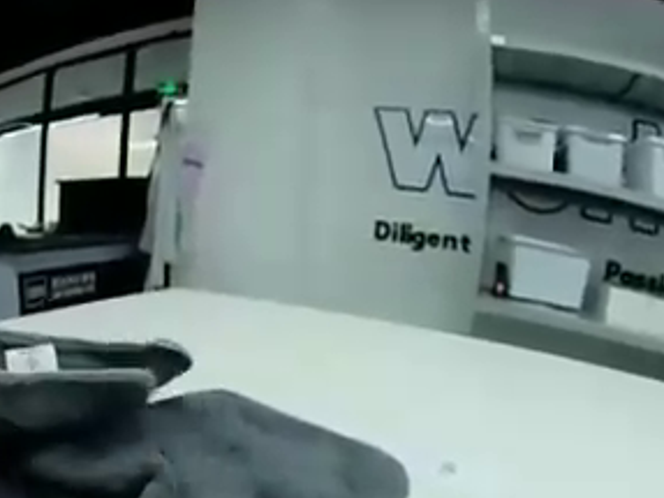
**What's the length of the vector from the surface at [334, 269] to the surface at [401, 452] (m)? Format: JSON**
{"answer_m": 2.36}

**What's the length of the vector from the surface at [500, 17] to the surface at [63, 427] (m)? Format: JSON**
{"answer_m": 2.91}

**What's the length of the vector from the surface at [338, 5] to the surface at [186, 107] (m)? Format: JSON**
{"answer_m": 1.11}

**Is the gap between the camera and the surface at [186, 107] smaller than 1.6 metres? Format: JSON**
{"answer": false}

**In this picture, how far from the camera is the surface at [614, 235] (m)? Format: JSON**
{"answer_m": 2.31}

**Looking at this photo, what's the depth of the surface at [63, 427] (m)? Format: JSON**
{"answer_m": 0.24}

